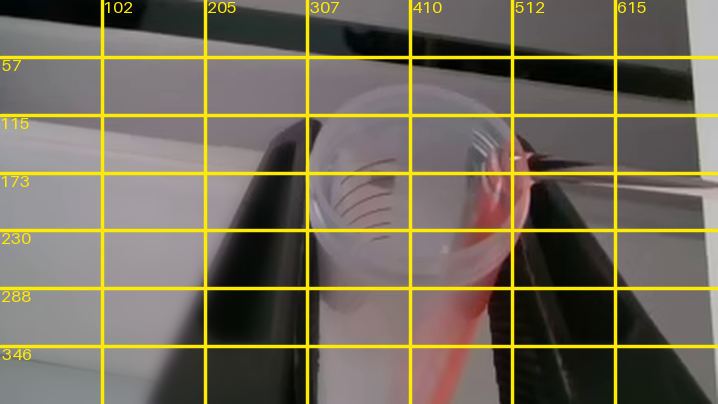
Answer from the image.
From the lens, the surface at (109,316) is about 103.1 cm away.
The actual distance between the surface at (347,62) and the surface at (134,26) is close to 75.2 cm.
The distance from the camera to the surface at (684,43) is 150.4 cm.
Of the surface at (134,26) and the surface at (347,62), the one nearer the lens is the surface at (347,62).
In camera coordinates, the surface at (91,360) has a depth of 107.8 cm.
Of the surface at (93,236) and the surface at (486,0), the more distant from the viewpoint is the surface at (486,0).
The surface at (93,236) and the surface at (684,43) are 138.0 cm apart.
